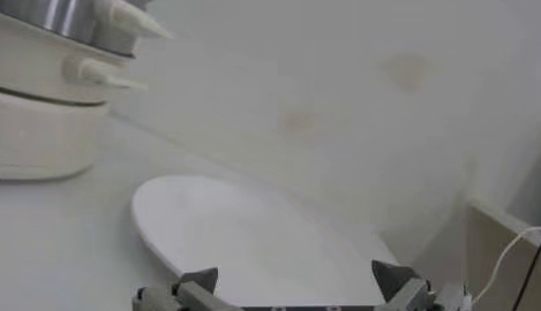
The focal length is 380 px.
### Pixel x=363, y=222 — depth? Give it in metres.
Estimated at 0.803 m.

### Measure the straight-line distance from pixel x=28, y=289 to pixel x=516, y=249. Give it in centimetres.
My estimate is 70.5 cm.

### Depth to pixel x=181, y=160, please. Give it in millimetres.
About 682 mm from the camera.

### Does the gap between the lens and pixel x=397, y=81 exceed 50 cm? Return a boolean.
True

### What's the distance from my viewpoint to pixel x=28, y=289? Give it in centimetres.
Maybe 25.4 cm.

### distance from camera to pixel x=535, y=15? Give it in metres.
Its depth is about 0.731 m.

